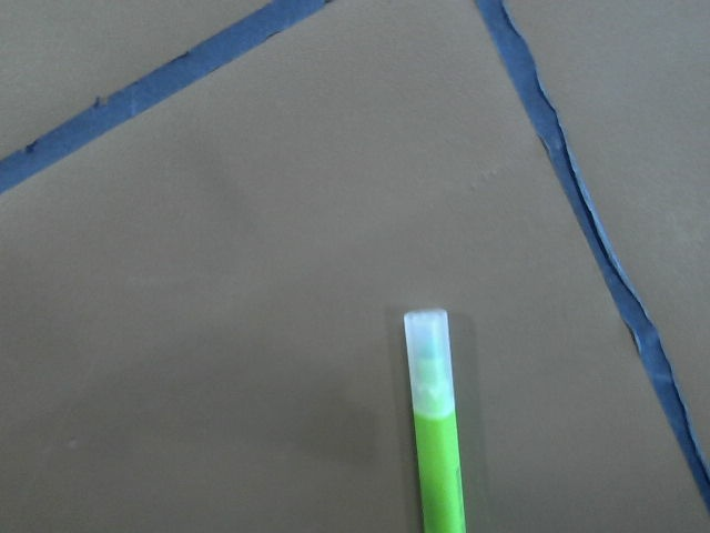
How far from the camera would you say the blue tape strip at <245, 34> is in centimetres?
17.7 centimetres.
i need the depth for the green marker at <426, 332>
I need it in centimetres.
18.7 centimetres.
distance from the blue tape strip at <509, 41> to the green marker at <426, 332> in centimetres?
10.6 centimetres.
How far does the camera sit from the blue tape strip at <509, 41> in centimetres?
17.8 centimetres.
